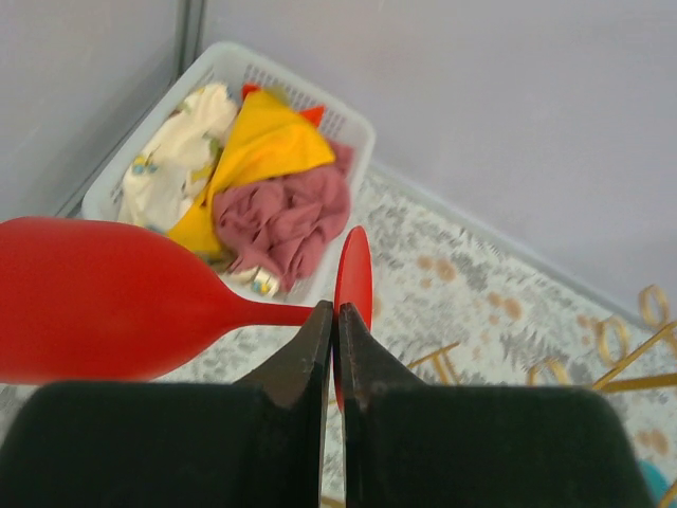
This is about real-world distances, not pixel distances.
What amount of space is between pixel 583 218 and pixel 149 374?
75.3cm

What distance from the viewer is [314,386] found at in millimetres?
77

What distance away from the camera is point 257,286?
453 millimetres

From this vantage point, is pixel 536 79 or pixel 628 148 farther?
pixel 628 148

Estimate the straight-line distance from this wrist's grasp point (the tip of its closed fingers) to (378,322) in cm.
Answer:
47.1

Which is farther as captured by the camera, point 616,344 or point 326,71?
point 616,344

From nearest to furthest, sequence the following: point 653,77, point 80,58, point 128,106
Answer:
point 80,58, point 653,77, point 128,106

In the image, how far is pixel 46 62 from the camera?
375 mm

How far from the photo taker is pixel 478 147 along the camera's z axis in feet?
2.15

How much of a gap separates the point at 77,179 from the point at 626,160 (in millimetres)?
765

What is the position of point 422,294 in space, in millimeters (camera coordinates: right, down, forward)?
(132, 57, 664)

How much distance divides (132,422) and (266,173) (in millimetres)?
504

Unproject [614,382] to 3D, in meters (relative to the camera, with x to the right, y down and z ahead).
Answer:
(0.243, 0.109, 0.361)

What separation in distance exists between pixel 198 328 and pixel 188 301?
0.039 ft

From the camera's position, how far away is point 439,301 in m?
0.67

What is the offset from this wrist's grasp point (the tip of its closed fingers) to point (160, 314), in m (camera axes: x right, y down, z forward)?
(-0.068, 0.003, 0.012)

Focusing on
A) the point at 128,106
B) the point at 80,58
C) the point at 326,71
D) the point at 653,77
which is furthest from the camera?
the point at 326,71

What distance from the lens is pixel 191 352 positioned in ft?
0.56

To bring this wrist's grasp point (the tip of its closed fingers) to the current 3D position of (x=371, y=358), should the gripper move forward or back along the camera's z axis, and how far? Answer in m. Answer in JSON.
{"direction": "back", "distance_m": 0.056}

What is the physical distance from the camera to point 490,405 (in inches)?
1.31

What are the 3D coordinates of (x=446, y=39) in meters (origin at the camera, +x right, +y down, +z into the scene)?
(0.139, -0.287, 0.533)

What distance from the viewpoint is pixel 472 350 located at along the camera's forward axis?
65.7 centimetres

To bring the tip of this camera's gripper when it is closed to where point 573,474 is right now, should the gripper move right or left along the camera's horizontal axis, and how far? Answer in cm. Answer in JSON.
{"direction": "right", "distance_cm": 2.1}

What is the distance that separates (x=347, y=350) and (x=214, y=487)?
70mm

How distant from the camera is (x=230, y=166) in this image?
483 mm

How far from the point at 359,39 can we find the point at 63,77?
364mm

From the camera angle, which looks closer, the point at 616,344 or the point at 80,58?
the point at 80,58
